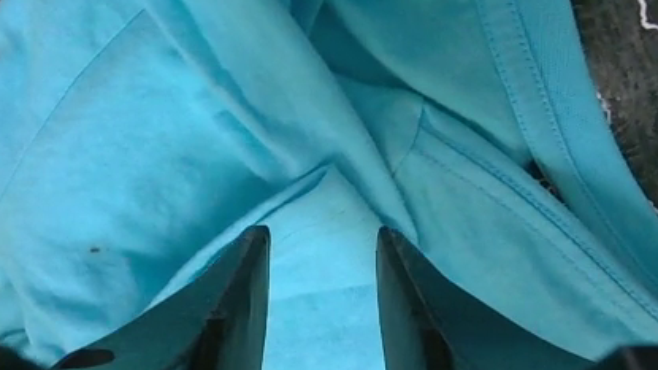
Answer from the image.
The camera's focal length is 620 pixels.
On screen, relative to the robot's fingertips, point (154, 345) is lower.
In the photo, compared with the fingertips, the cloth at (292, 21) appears higher.
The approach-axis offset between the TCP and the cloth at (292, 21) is 2 in.
